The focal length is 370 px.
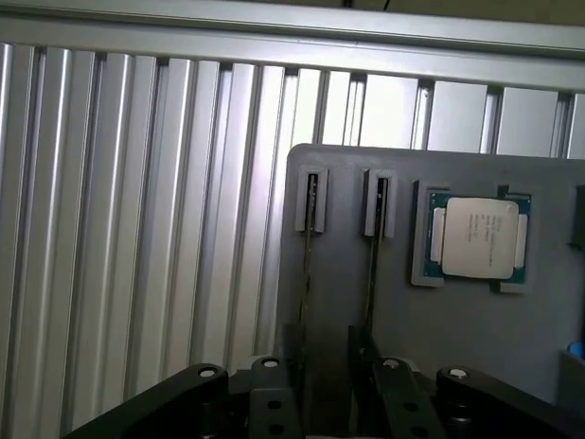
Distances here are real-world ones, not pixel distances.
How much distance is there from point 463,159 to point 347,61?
0.288ft

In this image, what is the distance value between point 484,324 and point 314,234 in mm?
109

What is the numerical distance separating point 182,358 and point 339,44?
217 millimetres

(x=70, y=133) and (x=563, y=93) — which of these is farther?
(x=70, y=133)

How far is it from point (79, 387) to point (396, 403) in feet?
0.770

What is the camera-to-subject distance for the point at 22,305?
9.49 inches

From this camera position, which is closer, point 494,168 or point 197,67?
point 494,168

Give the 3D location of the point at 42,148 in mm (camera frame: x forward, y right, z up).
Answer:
(238, -162, 46)

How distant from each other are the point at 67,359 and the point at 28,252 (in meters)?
0.075

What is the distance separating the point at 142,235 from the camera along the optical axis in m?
0.236

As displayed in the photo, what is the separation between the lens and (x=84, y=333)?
0.779 ft

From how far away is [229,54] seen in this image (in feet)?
0.745

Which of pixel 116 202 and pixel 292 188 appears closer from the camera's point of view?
pixel 292 188

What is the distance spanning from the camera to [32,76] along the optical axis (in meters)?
0.238

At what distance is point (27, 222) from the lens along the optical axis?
242 millimetres

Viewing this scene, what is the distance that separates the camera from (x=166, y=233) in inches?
9.19

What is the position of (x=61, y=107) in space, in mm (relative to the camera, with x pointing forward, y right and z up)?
(237, -148, 72)

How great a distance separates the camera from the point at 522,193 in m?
0.197

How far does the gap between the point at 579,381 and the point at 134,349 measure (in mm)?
252

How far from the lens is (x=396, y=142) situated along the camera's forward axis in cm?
21.9

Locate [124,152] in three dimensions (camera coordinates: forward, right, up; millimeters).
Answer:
(235, -107, 42)
